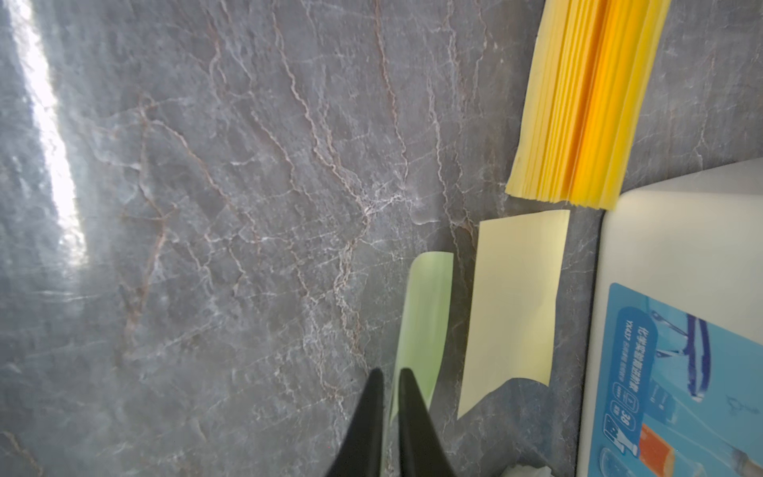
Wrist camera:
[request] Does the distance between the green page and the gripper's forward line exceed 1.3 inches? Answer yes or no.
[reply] no
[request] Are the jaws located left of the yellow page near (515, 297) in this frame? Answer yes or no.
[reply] yes
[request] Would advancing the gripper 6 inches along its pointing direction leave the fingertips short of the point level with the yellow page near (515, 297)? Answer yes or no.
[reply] no
